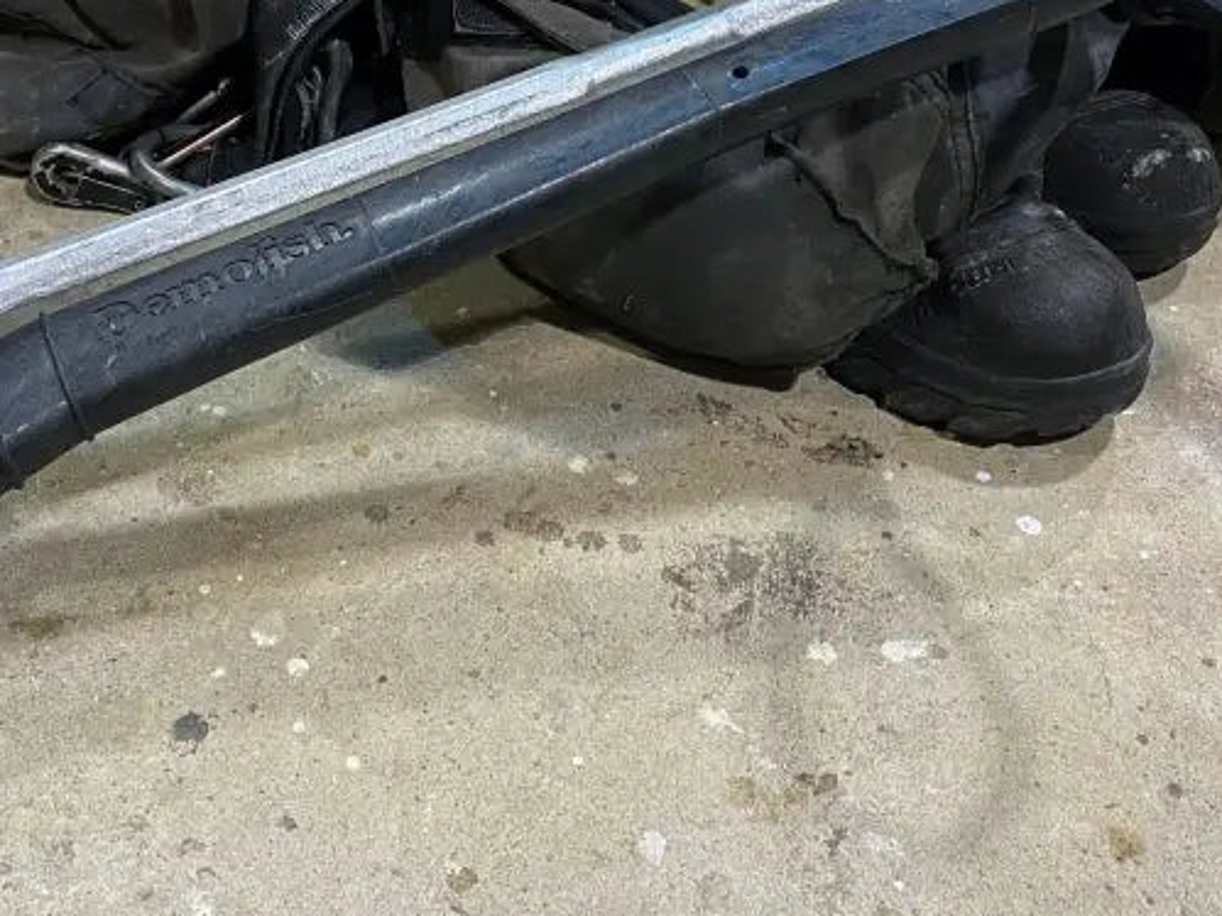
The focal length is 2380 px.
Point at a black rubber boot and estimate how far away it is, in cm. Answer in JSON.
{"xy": [1010, 334], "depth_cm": 91.8}
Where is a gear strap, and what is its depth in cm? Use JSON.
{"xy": [1210, 11], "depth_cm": 87.8}
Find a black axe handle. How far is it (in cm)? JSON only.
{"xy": [517, 194], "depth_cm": 81.1}
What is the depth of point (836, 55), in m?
0.849
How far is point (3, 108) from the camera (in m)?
1.025
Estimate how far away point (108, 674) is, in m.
0.837
